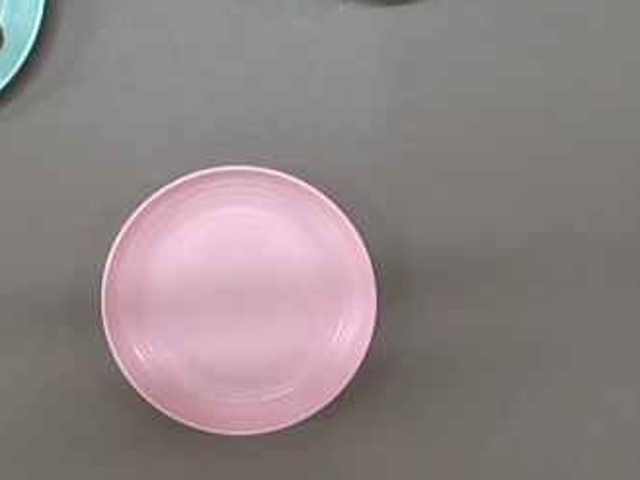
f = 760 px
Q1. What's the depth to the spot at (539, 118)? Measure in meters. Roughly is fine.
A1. 0.57 m or so.

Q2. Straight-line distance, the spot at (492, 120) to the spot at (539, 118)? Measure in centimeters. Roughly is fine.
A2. It's about 3 cm.

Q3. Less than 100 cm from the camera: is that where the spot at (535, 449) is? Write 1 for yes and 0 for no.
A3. 1

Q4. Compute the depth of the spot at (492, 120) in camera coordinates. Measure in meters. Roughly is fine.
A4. Looks like 0.56 m.

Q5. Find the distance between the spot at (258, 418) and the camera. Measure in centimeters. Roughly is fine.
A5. Somewhere near 56 cm.

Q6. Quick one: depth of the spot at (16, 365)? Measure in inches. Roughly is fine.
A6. Depth: 22 in.

